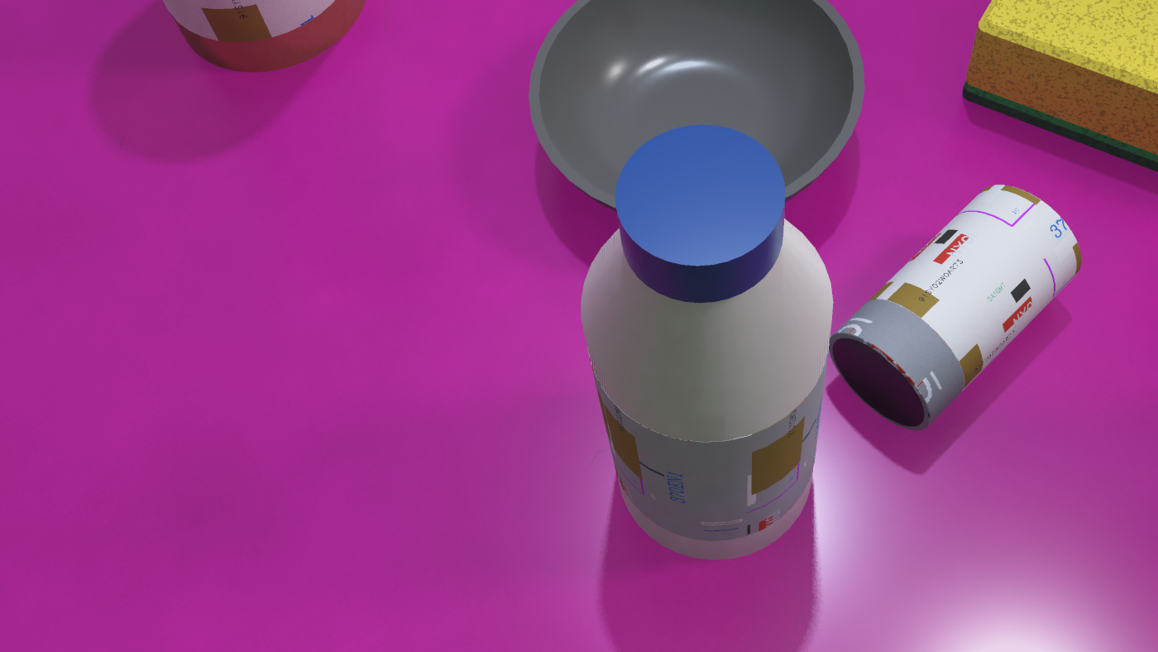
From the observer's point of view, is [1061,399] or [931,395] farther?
[1061,399]

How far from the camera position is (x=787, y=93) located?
38.6cm

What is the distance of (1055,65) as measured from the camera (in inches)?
13.89

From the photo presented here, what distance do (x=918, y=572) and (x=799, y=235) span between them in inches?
4.29

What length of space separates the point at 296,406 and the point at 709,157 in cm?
17.5

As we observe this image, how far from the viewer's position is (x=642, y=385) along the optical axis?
0.819 feet

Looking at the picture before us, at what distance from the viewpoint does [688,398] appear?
24.7 cm

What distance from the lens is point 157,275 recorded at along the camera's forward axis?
38.8 centimetres

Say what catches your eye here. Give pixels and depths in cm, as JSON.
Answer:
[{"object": "battery", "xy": [955, 305], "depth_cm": 31.7}]

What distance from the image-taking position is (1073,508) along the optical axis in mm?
322

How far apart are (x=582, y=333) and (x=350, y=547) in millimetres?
87

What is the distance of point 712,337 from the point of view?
0.781 ft

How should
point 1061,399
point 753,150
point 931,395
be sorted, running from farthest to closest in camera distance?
point 1061,399
point 931,395
point 753,150

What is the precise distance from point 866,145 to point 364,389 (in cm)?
16.4

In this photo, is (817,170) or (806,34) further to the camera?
(806,34)

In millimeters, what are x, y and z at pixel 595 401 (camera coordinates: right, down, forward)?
(4, 21, 351)

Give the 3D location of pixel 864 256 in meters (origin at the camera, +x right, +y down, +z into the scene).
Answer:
(0.081, -0.020, 0.363)

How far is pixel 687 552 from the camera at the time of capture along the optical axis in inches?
12.79
